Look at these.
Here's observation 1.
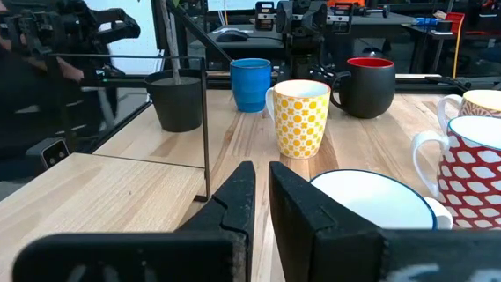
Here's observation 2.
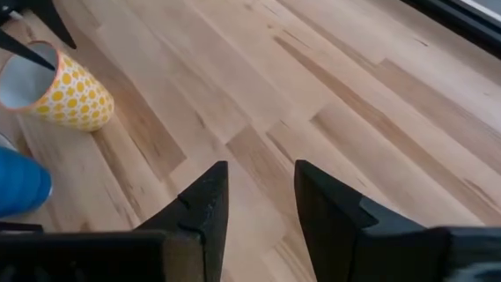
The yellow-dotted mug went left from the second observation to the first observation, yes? No
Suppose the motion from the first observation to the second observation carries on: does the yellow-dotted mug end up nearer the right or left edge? Left
